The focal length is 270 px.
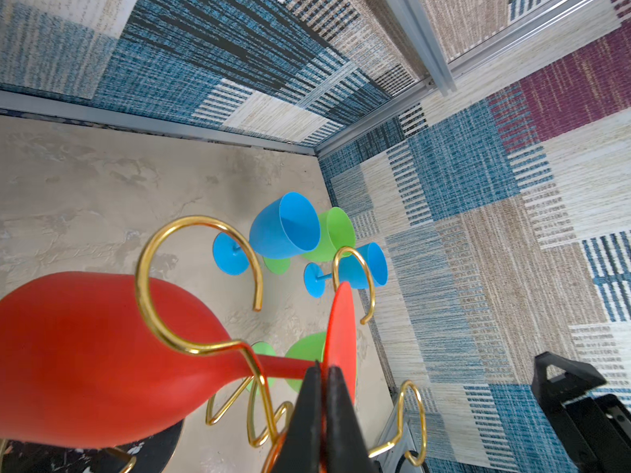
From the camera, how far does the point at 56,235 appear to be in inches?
12.27

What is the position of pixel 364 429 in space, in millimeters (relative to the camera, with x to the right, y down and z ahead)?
(115, 419, 638)

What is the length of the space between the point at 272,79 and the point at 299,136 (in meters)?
0.246

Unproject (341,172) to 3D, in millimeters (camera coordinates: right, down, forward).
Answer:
(80, -188, 830)

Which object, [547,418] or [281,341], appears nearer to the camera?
[547,418]

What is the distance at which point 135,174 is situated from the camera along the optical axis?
39.2 centimetres

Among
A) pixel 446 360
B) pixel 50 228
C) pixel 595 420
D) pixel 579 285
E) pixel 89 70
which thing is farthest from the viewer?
pixel 446 360

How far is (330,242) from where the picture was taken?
0.433 m

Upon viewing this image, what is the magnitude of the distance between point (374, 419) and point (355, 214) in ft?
1.675

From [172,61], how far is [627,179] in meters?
0.787

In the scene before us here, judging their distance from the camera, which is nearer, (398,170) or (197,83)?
(197,83)

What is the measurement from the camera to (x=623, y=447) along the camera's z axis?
241mm

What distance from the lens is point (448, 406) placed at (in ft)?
2.421

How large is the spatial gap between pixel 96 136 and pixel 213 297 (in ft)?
0.849

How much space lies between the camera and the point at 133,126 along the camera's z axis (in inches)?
16.57

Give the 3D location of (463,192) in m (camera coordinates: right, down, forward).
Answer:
(0.359, -0.102, 0.637)

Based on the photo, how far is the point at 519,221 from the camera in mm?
580

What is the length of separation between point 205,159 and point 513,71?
2.139ft

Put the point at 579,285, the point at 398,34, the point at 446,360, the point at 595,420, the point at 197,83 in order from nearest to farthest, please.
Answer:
the point at 595,420, the point at 197,83, the point at 398,34, the point at 579,285, the point at 446,360

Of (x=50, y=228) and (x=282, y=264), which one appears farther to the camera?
(x=282, y=264)

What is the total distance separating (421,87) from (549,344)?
0.617m

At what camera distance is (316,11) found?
36.3cm

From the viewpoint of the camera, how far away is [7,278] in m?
0.277
